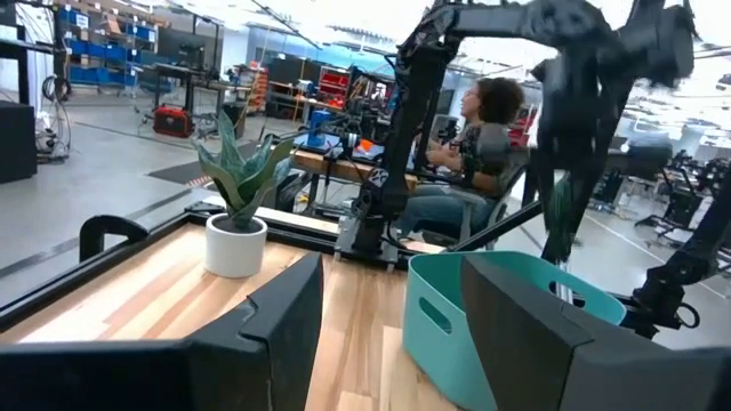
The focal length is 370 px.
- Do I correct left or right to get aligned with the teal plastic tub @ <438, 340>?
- Right.
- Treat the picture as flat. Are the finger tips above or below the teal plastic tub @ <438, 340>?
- Above.
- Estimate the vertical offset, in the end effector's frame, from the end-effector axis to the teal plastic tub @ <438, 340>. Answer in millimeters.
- 239 millimeters down.
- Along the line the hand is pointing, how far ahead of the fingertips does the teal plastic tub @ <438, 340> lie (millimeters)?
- 259 millimeters.
